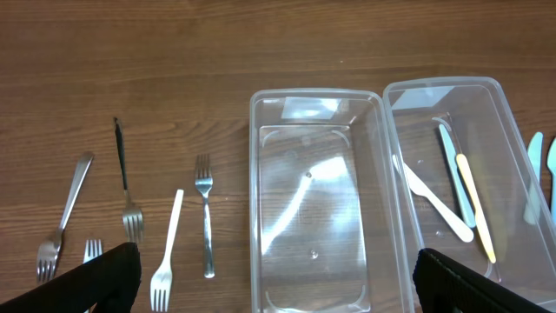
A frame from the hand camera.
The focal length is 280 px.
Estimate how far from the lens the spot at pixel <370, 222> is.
0.443 m.
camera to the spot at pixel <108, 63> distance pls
0.482 m.
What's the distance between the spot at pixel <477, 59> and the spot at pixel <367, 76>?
0.236 m.
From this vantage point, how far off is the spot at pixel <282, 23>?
0.535 m.
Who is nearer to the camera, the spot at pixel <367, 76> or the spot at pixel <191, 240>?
The spot at pixel <191, 240>.
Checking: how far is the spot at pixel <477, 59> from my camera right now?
0.553 m.
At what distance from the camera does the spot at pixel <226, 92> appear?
0.485 m.
